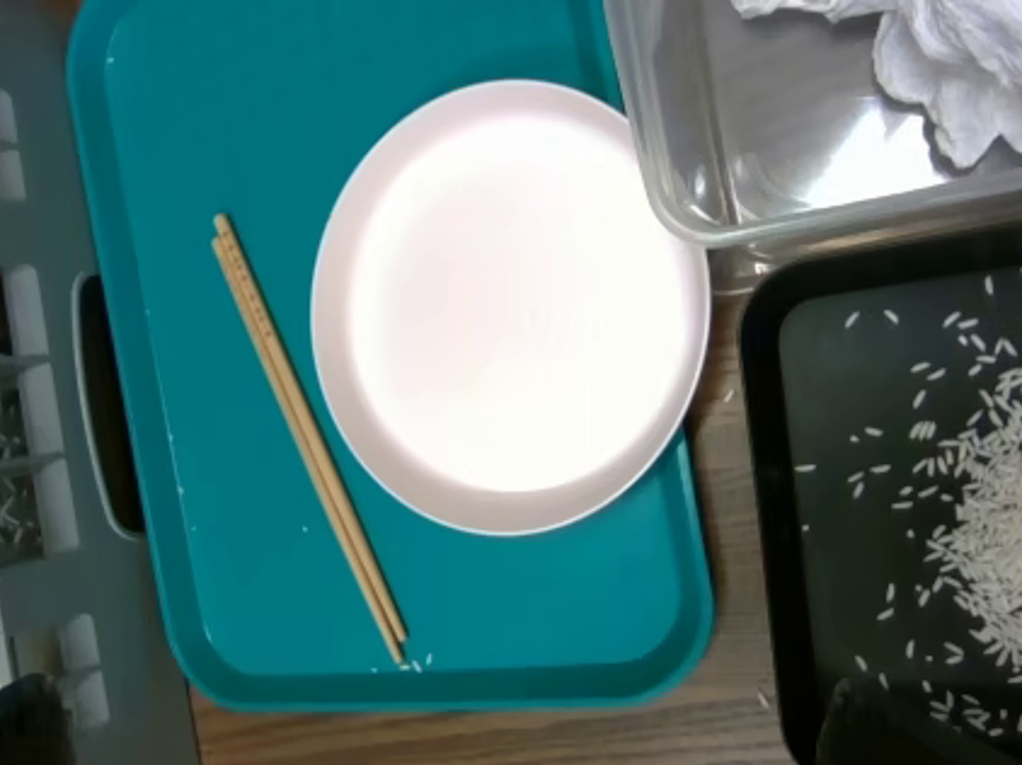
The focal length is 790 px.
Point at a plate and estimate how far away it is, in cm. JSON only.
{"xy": [509, 301], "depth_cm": 34.8}
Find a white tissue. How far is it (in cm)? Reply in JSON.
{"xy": [982, 61], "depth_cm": 22.4}
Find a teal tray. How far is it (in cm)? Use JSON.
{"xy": [185, 608], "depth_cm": 44.8}
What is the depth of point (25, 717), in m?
0.086
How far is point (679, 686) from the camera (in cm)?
32.9
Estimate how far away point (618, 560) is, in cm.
33.6
